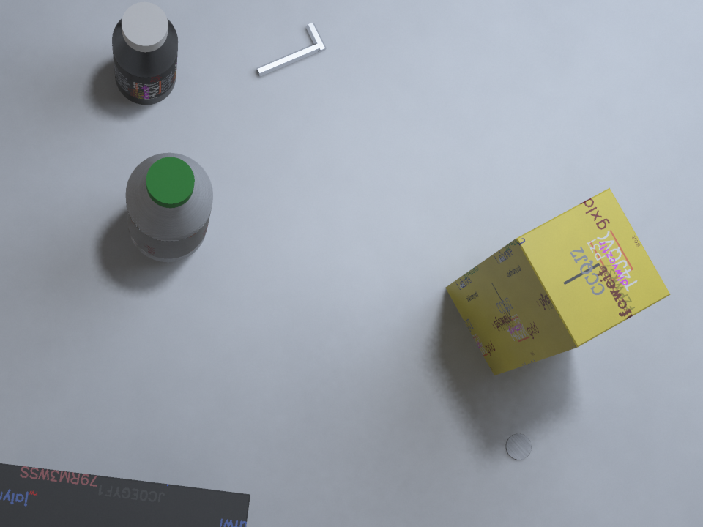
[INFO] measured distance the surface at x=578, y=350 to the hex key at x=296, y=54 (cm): 30.5
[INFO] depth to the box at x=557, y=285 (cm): 79.7
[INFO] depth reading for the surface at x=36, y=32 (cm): 97.8
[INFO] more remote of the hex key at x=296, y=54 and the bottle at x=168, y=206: hex key
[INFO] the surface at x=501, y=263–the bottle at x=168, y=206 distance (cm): 21.3
